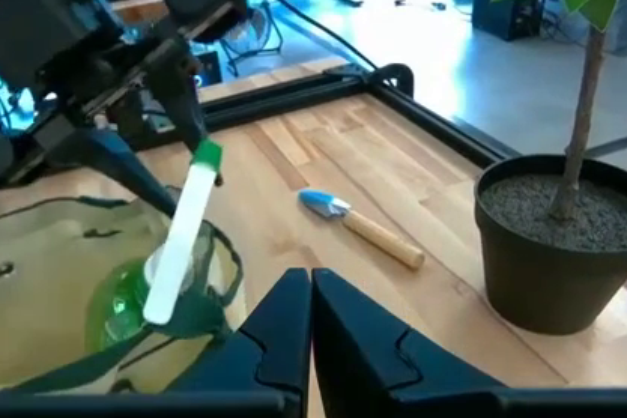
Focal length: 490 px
Which is more near to the fingers, the handle or the small trowel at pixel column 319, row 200?
Answer: handle
distance left right from fingers to the dark plant pot at pixel column 552, row 286 (cm)? Positive means right.
Answer: 17.7
Measured only along the gripper's pointing direction, how far away from the fingertips is the dark plant pot at pixel column 552, row 286 (cm)?
Answer: 19.2
